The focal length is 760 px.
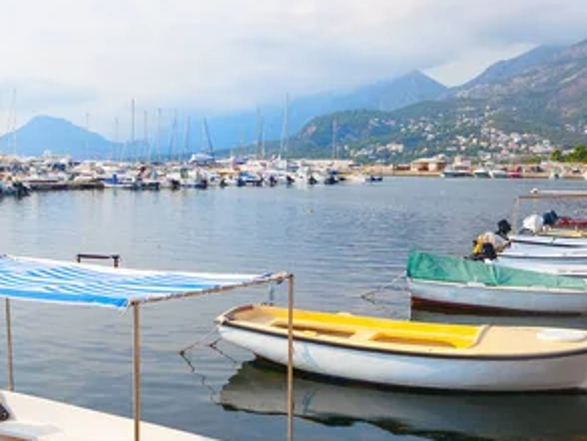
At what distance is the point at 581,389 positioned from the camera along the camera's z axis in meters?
14.9

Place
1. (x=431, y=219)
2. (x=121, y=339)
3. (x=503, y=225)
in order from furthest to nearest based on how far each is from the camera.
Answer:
1. (x=431, y=219)
2. (x=503, y=225)
3. (x=121, y=339)

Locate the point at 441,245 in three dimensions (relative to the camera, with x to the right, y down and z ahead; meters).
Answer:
(8.95, 1.58, 46.25)

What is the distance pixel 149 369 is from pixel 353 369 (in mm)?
4801

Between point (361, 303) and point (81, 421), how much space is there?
1649 centimetres

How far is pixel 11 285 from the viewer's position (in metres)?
8.11

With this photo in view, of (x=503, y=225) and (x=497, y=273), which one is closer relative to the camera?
(x=497, y=273)

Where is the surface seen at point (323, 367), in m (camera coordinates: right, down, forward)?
(0.62, 3.07, 15.64)

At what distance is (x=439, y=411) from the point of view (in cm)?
1411

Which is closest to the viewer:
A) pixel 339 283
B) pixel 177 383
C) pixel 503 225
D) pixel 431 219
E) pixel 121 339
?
pixel 177 383

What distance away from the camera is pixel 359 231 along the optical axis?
175 ft

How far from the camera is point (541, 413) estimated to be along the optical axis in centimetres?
1401

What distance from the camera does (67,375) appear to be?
643 inches

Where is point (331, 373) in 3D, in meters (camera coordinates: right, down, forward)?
(0.79, 3.19, 15.60)

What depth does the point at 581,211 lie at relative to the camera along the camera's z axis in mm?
77111

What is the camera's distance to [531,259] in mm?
29737

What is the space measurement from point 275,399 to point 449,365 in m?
3.54

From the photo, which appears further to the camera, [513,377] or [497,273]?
[497,273]

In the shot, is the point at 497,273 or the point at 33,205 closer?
the point at 497,273

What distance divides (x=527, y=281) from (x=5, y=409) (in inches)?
658

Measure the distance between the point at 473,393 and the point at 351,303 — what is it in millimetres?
10800

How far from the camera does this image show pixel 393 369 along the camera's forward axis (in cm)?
1489

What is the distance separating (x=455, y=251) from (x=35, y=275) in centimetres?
3698
